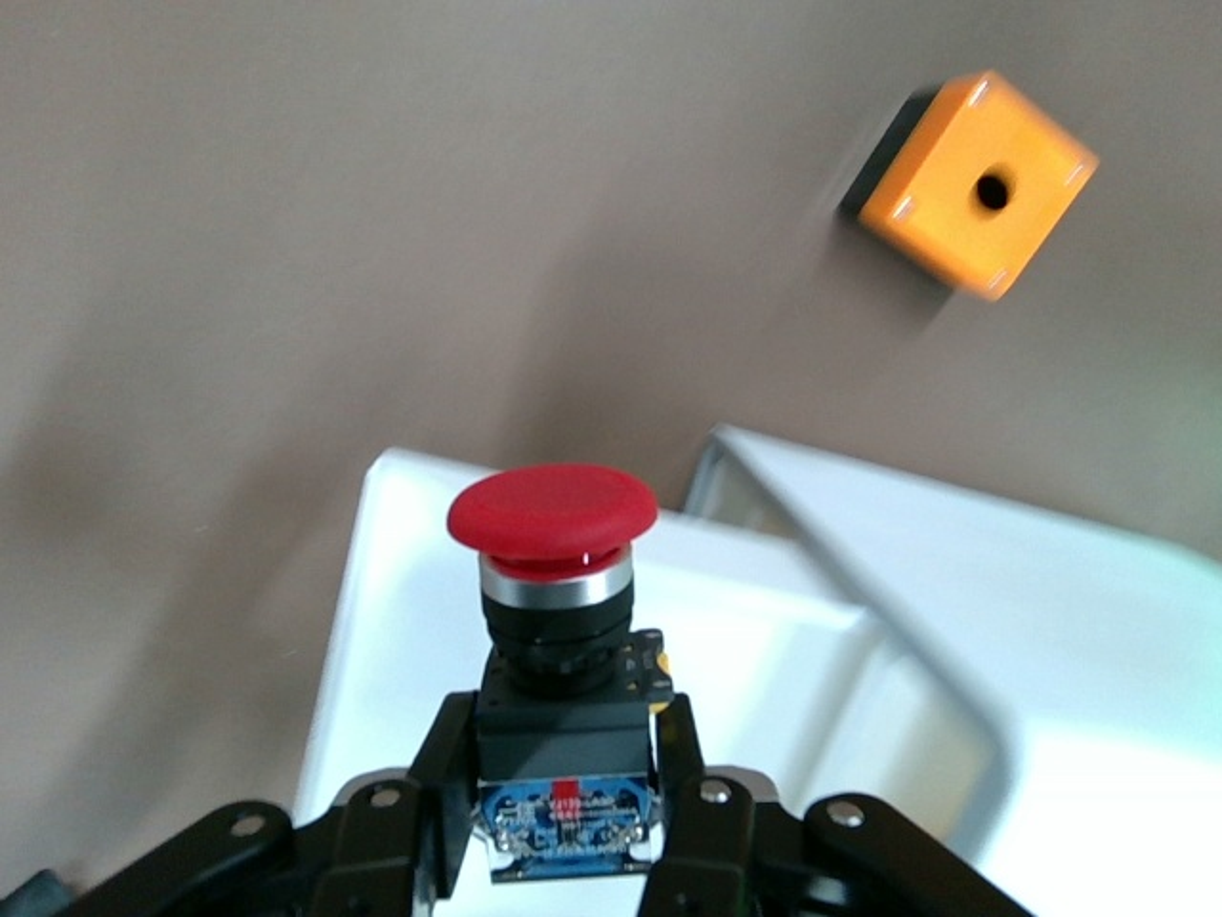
- From this photo, how wide is the red button? In centimetres, please. Answer in a sentence.
- The span of the red button from edge to edge is 3.9 cm.
- Distance of the white drawer from the lens? In centimetres, please. Answer in a sentence.
- The white drawer is at a depth of 26.8 cm.
- I'm trying to figure out if the orange box or the red button is closer to the camera. Which? Answer in a sentence.
- Of the orange box and the red button, nearest the camera position is the red button.
